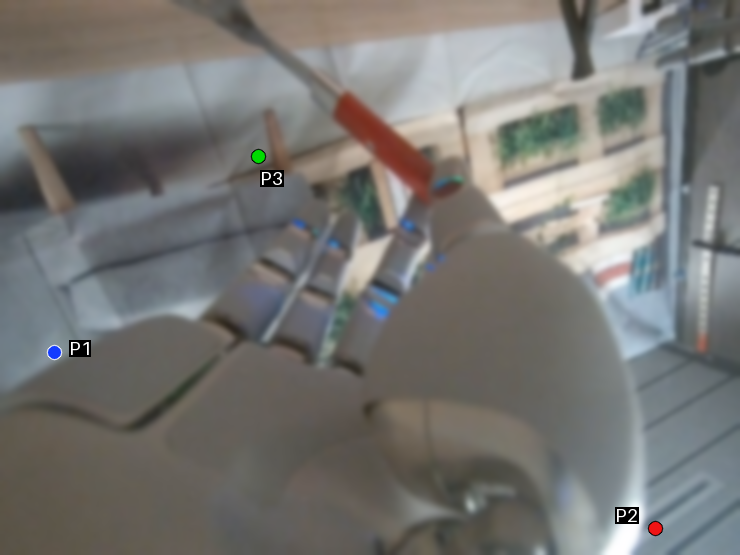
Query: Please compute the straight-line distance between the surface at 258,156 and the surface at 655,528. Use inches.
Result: 65.3 inches
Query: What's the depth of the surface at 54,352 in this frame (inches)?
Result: 23.4 inches
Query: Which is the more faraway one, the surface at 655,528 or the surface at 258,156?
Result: The surface at 655,528
